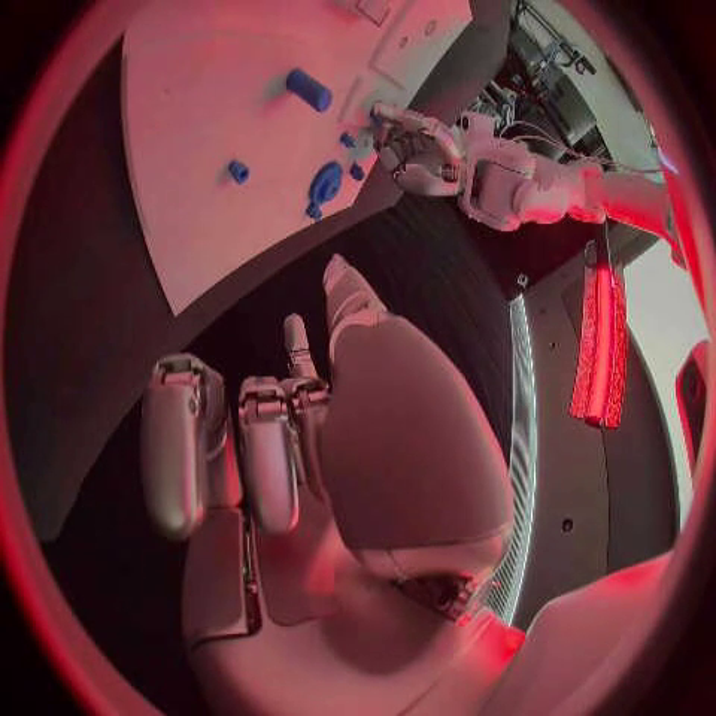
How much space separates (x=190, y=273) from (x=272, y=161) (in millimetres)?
126

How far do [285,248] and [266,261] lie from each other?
0.146ft

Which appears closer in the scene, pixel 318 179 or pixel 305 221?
pixel 318 179

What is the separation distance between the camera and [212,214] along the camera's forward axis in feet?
0.46

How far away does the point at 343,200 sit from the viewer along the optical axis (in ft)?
1.20

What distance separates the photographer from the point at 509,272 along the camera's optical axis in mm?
2083

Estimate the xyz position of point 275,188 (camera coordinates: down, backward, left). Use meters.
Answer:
(-0.156, -0.190, 0.090)

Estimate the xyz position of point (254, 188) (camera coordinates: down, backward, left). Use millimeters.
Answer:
(-138, -162, 101)

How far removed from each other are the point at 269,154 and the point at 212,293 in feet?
0.57

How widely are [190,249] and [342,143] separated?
22.2cm

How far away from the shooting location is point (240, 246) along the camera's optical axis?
0.22 metres

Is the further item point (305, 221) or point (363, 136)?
point (305, 221)

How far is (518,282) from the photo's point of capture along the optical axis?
206.5 cm

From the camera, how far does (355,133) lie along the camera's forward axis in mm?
217

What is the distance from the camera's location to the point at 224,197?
0.14 metres

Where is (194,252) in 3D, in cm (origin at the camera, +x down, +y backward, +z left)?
(-8.3, -15.1, 15.7)

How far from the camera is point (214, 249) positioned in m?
0.18

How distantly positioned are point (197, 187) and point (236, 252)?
0.12 m

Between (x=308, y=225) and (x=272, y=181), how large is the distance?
15.6 centimetres

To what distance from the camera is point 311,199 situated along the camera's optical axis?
10.37 inches
